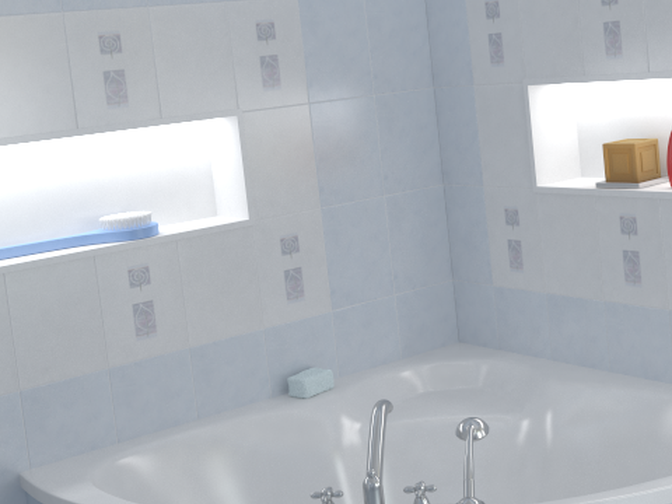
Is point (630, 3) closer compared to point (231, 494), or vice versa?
point (630, 3)

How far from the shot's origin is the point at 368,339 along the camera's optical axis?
410 cm

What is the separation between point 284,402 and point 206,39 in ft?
3.66

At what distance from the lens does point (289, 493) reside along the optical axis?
3.70 meters

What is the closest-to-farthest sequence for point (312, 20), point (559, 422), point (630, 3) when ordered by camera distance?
point (630, 3) < point (559, 422) < point (312, 20)

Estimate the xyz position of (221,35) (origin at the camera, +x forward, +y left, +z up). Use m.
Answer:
(3.71, 0.34, 0.65)

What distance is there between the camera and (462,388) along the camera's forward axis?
4057mm

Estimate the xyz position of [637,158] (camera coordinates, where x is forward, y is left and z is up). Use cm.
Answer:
(353, -87, 27)

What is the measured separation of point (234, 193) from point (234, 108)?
0.27 metres

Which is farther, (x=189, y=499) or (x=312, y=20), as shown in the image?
(x=312, y=20)

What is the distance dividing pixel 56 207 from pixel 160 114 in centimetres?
40

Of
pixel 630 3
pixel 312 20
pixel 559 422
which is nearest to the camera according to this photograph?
pixel 630 3

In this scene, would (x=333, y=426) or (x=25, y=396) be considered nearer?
(x=25, y=396)

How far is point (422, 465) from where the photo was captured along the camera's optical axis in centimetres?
378

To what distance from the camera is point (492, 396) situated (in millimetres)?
3927

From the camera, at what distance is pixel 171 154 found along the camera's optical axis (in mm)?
3866

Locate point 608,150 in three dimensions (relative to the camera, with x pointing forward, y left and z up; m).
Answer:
(3.60, -0.80, 0.30)

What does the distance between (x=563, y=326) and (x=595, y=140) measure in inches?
23.4

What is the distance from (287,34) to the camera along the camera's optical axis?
12.6ft

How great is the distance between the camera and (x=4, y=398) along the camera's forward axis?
3441mm

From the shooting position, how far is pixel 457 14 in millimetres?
4005

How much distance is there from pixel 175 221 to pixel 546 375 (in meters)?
1.23

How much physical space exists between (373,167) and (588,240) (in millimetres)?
772
